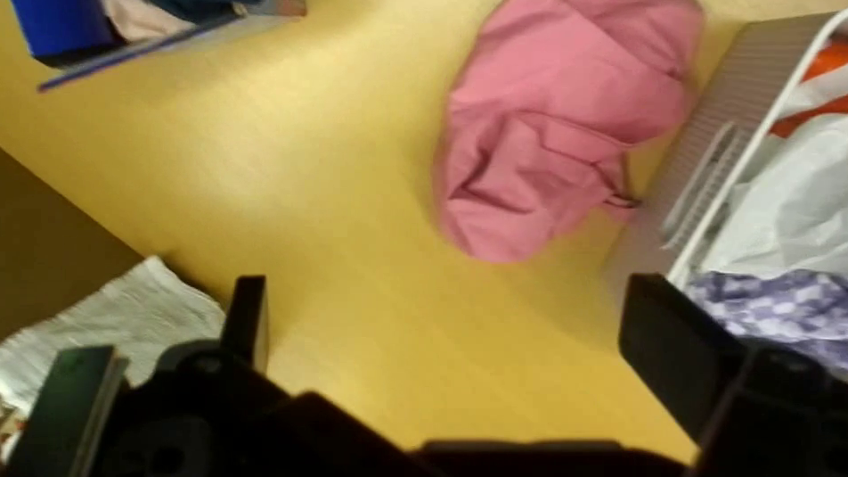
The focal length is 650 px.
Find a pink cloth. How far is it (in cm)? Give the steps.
Location: (568, 90)
Edges: (449, 96), (649, 138)
Size in the image = sqrt((649 - 449)**2 + (138 - 96)**2) = 204 px
Physical size ~ 18.1 cm
Depth = focal length * physical size / size in the image = 650 * 18.1 / 204 = 57.7 cm
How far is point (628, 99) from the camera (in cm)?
56.7
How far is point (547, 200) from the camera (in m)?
0.588
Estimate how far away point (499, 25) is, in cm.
57.3
